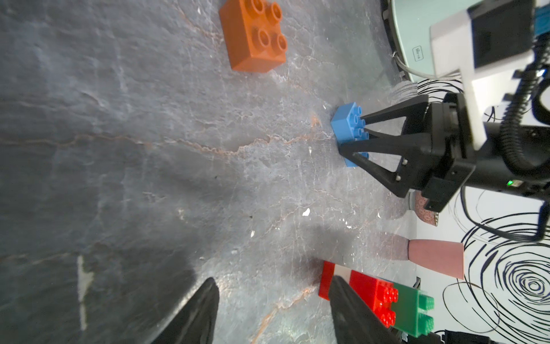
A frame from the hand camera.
- Viewing this image upside down (turned, not mirrored), which side of the blue brick at (348,125) is the orange brick at (256,44) on, right or left?
- Right.
- When rendering a z-buffer whose values increase with distance from the camera, which has the smaller value, the blue brick at (348,125) or the orange brick at (256,44)?
- The orange brick.
- Which side of the orange brick at (256,44), left or right from the camera's view, can a gripper come in from sideways with no risk of bumping the blue brick at (348,125)?
- Left.
- Would a stick that only spans the distance from the camera to the blue brick at (348,125) be long enough to touch the orange brick at (256,44) from the camera?
- Yes.
